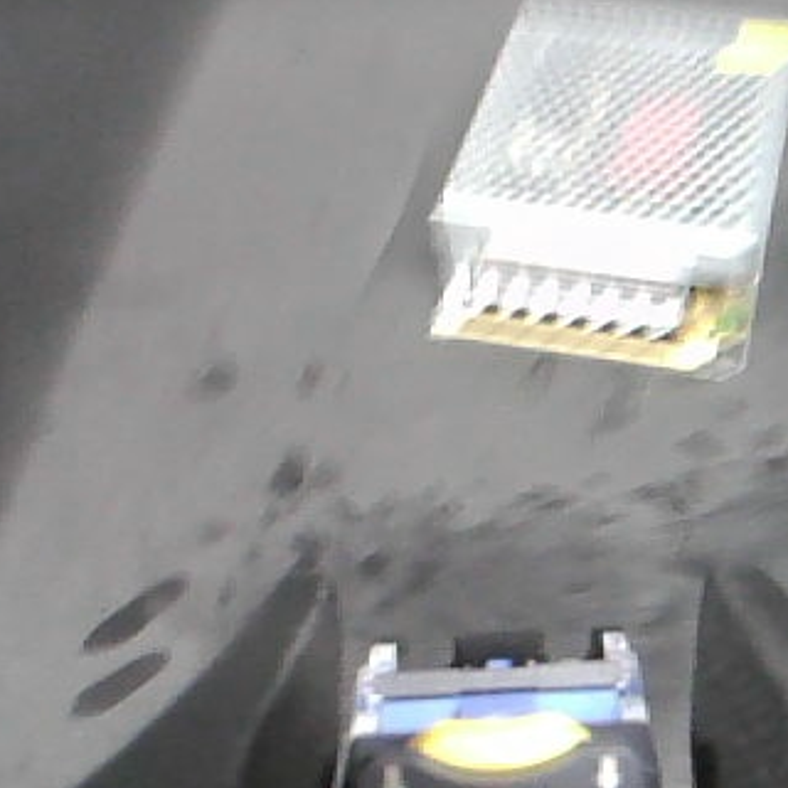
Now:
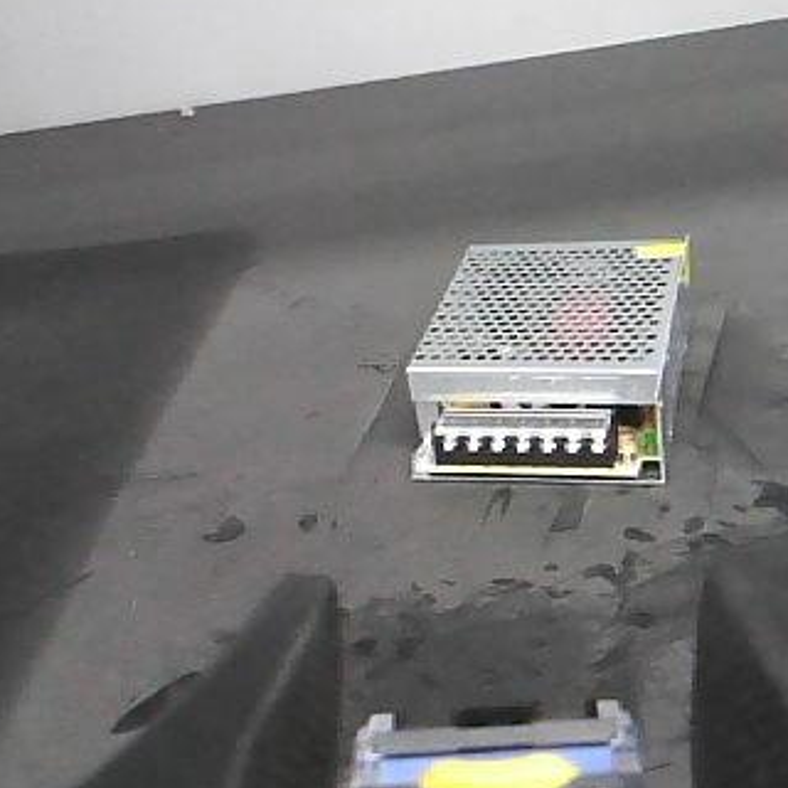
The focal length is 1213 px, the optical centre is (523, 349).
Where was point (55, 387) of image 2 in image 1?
[9, 137]
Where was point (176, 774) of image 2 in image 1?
on the gripper
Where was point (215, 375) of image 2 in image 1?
[201, 143]
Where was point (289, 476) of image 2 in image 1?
[290, 307]
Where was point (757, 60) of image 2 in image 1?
out of view
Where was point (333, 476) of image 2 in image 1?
[342, 314]
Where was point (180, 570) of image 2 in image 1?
[161, 428]
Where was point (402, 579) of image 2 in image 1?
[421, 475]
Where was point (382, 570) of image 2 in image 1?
[399, 459]
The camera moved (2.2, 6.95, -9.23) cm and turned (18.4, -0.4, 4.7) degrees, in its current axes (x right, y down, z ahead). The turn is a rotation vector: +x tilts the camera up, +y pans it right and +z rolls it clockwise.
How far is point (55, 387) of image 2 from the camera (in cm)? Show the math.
Same point in image 1: (9, 137)
Lens distortion: small
Corrected for the turn = (9, 137) rotated by (-18.4, 0.4, -4.7) degrees = (19, 572)
Disparity in y = 572 - 387 = 185 px
Pixels from centre = 572 - 349 = 223 px
Depth = (focal length * move down - pixels from centre * move ahead) / disparity = (1213 * 6.95 - 223 * (-9.23)) / 185 = (8430.35 - (-2058.29)) / 185 = 10488.64 / 185 = 56.7 cm
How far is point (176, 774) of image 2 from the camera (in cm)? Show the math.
Same point in image 1: it moves with the camera, so can't triangulate
Estimated depth: about 8.1 cm
